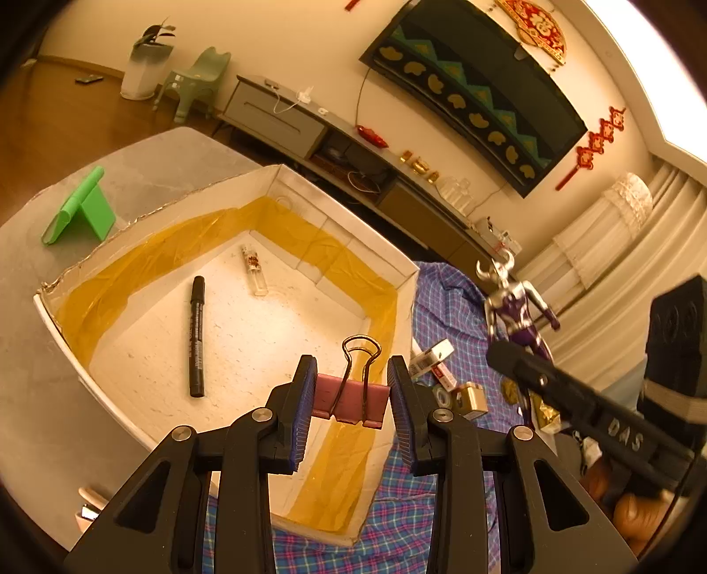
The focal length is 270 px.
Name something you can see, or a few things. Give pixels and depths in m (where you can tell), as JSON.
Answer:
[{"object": "small clear lighter", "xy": [255, 275]}, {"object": "black marker", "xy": [195, 337], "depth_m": 0.225}, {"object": "grey slab", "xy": [146, 163], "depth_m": 0.328}, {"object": "pink binder clip", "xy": [351, 397], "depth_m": 0.110}]

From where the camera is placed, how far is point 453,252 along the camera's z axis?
5.329 feet

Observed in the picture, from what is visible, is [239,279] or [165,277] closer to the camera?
[165,277]

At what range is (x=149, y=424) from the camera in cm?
16.1

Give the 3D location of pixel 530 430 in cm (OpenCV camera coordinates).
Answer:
(5.5, 4.2, 6.1)

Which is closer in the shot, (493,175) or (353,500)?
(353,500)

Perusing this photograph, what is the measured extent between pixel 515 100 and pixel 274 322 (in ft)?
6.040

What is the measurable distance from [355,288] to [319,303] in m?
0.053

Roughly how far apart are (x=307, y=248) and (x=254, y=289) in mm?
91

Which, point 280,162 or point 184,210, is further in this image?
point 280,162

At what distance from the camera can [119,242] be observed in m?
0.132

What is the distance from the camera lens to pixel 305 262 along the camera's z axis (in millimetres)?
373

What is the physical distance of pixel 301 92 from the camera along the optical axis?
1314mm

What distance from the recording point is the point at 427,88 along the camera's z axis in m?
1.209

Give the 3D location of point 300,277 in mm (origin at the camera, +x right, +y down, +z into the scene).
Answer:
(-69, -21, 379)

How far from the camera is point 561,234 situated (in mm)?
1526

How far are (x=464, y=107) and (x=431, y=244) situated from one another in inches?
35.69

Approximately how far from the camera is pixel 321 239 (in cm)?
34.5
